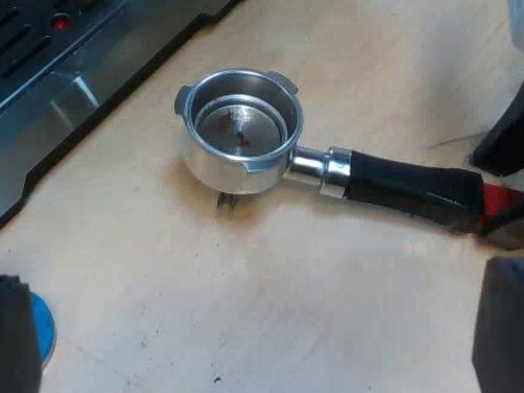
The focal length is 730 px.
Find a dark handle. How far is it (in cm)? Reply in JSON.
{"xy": [446, 197], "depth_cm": 37.2}
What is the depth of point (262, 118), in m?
0.38
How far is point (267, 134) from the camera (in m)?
0.38
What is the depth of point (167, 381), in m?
0.35
